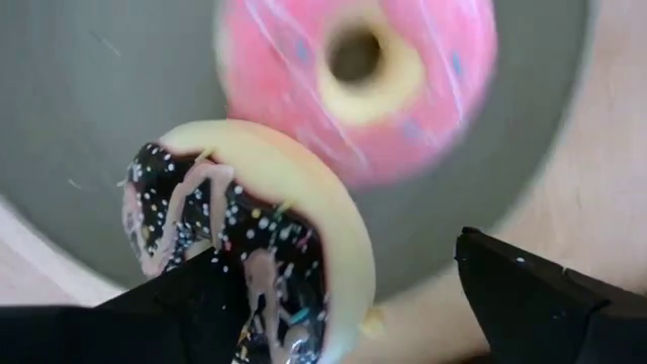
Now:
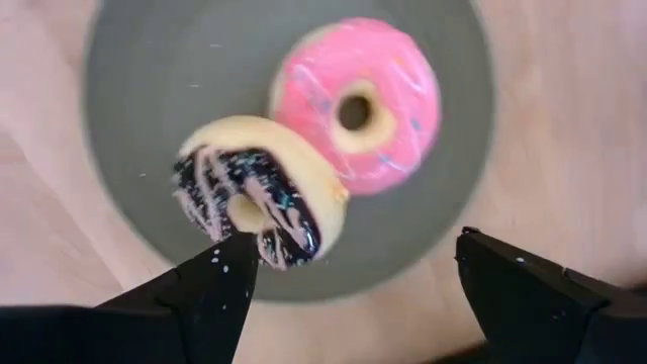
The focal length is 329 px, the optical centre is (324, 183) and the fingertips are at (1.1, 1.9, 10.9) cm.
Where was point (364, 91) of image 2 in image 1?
[364, 17]
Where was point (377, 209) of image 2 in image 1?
[402, 200]
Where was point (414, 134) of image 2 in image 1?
[455, 81]
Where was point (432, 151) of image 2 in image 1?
[484, 106]
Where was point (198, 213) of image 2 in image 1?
[141, 234]
